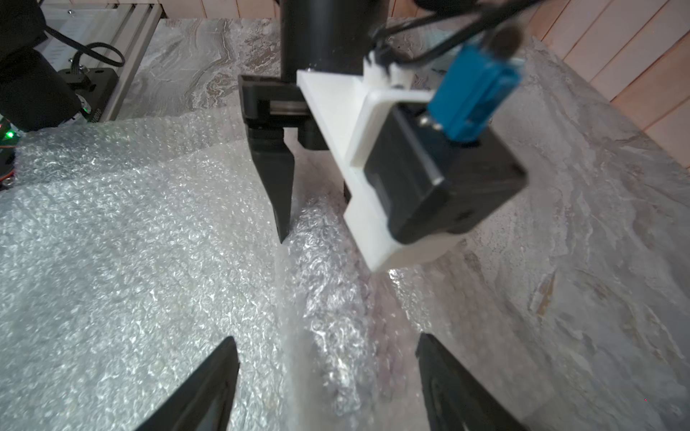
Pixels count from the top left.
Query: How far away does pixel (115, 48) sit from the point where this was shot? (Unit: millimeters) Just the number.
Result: 370
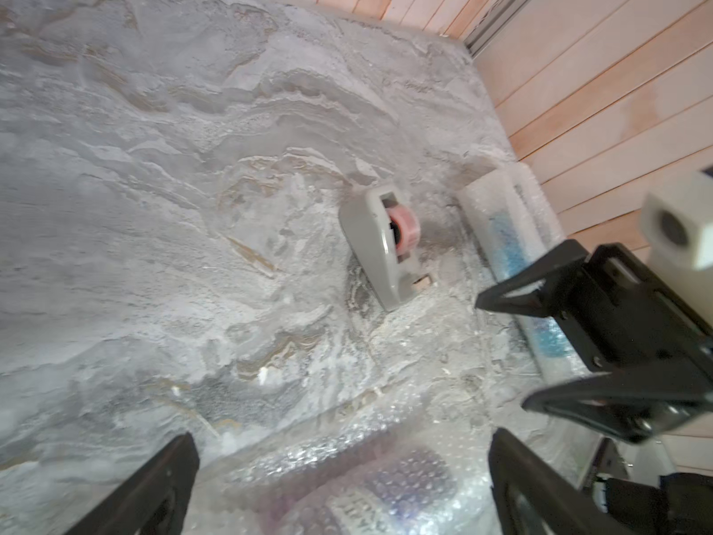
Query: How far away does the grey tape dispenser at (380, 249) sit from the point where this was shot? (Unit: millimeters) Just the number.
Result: 298
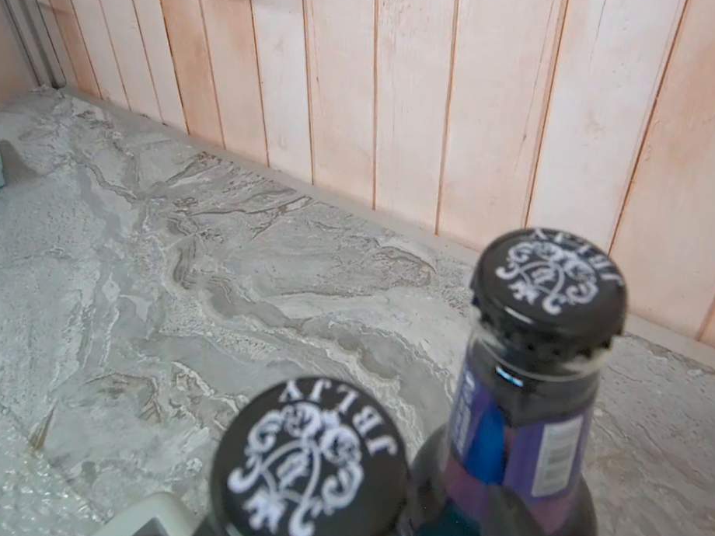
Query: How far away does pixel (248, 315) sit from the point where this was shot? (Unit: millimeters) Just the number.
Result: 396
